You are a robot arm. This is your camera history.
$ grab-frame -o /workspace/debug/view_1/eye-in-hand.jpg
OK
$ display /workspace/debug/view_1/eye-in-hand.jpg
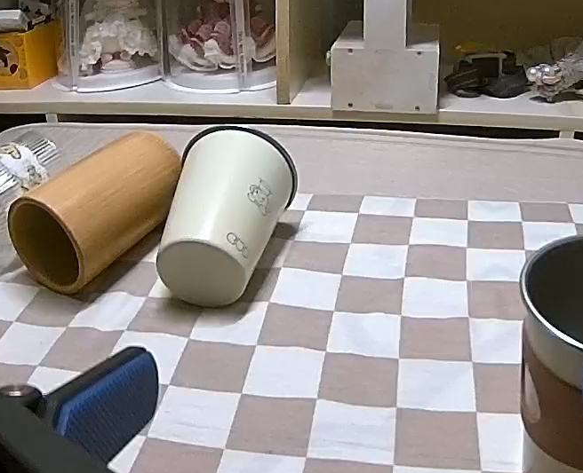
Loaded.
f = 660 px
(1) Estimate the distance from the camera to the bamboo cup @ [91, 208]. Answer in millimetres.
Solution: 406
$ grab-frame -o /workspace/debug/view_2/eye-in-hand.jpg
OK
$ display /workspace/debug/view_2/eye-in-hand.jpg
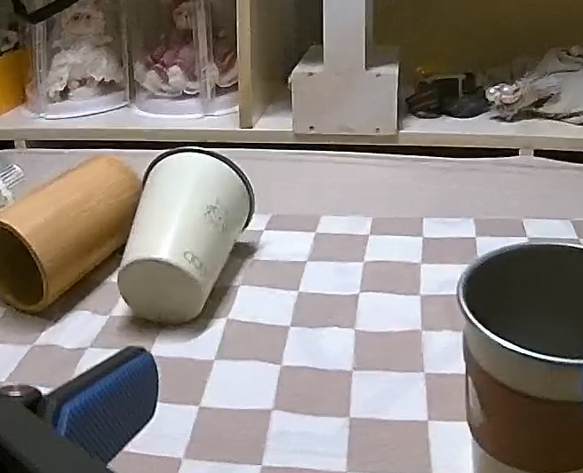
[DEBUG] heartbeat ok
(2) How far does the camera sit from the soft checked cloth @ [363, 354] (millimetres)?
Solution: 378
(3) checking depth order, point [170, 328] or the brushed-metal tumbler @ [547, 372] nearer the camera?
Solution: brushed-metal tumbler @ [547, 372]
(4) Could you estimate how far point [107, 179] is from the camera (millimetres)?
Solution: 465
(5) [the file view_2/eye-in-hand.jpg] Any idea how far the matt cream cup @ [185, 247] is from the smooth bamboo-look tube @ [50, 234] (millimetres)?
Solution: 92
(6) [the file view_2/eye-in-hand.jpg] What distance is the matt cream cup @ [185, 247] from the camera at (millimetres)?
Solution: 399
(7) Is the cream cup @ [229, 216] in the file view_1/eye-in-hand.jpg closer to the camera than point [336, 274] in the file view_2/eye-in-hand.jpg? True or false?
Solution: True.
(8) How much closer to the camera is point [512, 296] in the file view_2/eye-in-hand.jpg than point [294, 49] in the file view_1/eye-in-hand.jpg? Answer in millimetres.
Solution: 528
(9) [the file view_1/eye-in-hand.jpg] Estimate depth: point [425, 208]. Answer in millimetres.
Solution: 492
